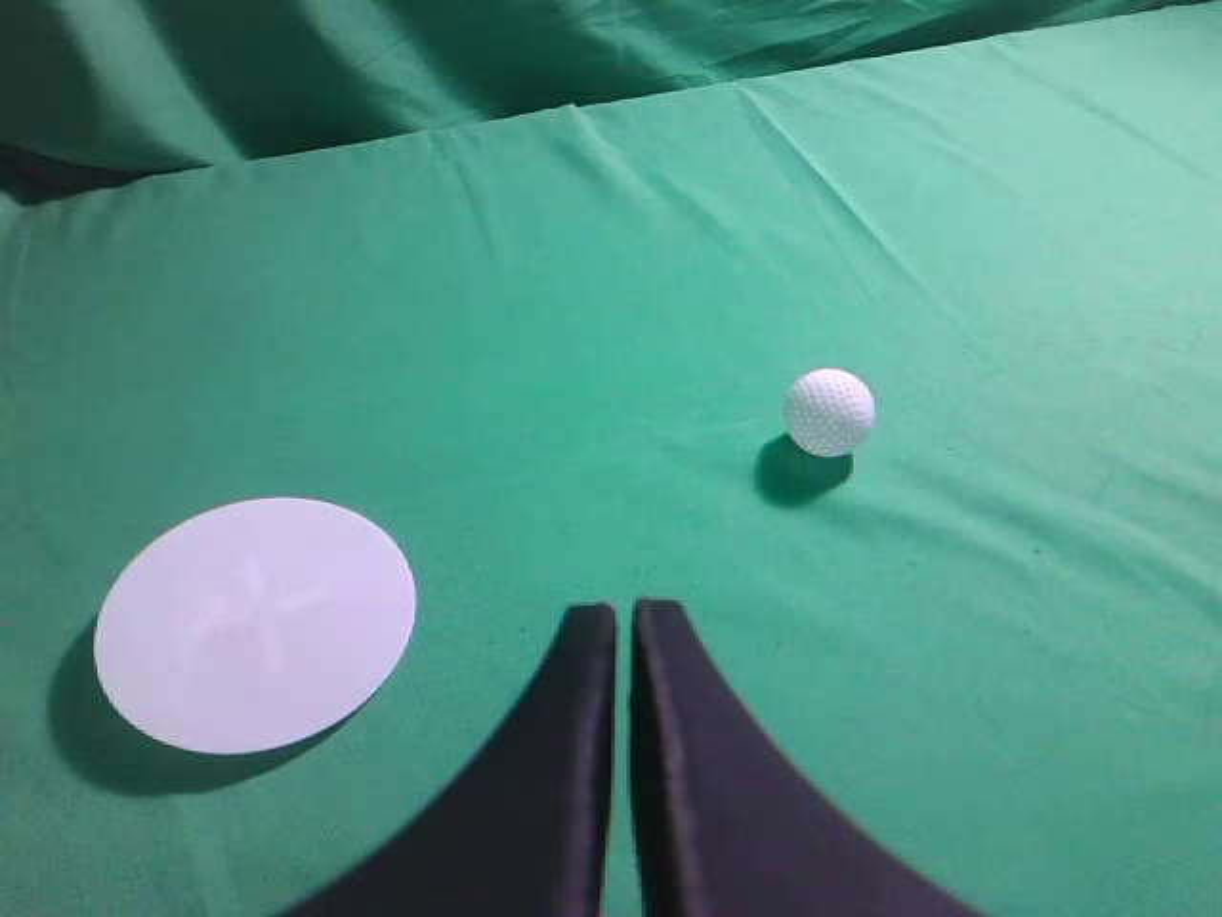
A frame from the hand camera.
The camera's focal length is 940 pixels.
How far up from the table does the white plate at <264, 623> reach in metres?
It stands 0.016 m high.
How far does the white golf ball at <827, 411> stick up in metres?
Its top is 0.038 m up.
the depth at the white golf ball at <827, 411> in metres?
About 0.409 m from the camera.
